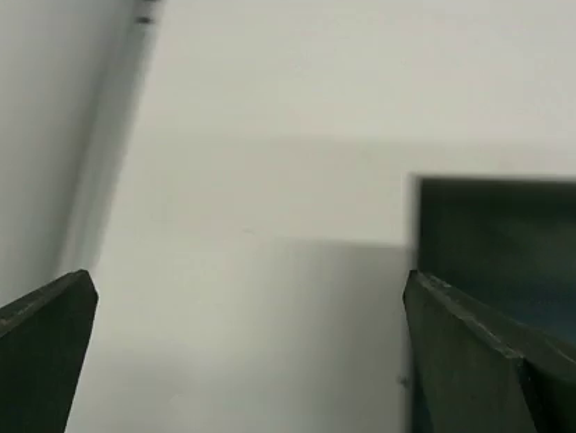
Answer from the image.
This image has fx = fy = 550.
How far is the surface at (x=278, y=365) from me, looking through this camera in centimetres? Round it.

42

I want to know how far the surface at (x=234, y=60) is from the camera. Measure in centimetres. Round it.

52

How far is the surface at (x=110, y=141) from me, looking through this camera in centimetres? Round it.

52

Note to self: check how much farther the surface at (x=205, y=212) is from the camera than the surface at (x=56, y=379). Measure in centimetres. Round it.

35

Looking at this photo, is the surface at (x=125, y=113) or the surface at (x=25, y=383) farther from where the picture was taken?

surface at (x=125, y=113)

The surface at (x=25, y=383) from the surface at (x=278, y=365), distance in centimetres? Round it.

32

